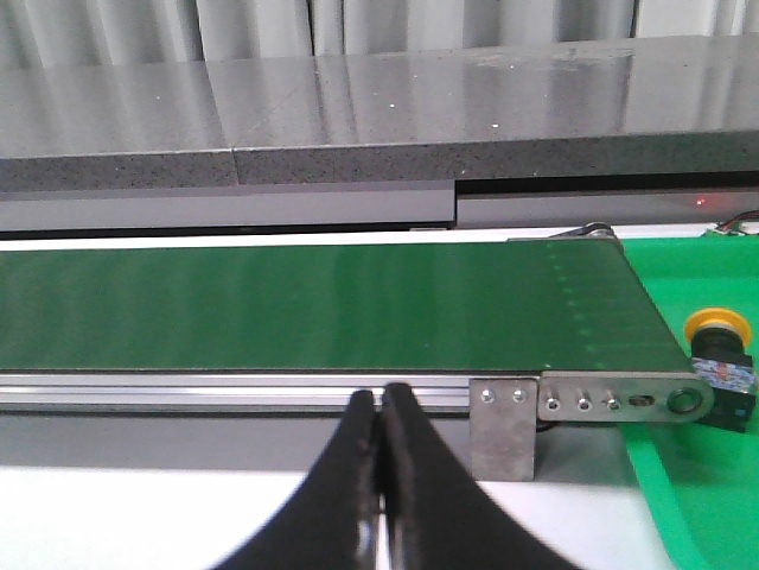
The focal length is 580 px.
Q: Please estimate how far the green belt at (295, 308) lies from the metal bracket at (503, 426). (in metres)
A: 0.139 m
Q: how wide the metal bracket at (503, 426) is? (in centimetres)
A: 3.4 cm
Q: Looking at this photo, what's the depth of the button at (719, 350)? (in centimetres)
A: 35.5 cm
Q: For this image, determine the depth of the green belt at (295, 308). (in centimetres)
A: 35.6 cm
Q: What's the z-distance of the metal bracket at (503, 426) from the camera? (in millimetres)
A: 302 mm
